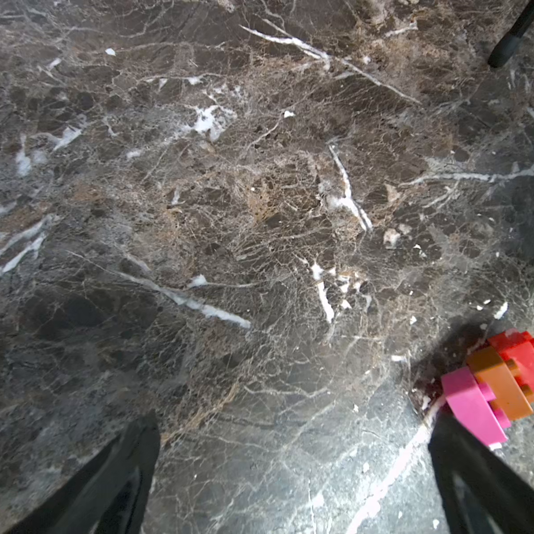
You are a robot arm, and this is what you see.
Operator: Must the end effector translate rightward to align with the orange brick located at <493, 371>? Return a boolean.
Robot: true
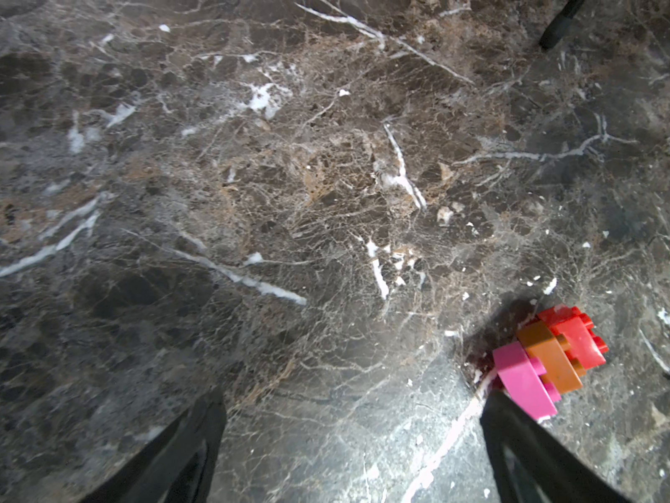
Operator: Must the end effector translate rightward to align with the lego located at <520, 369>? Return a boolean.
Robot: true
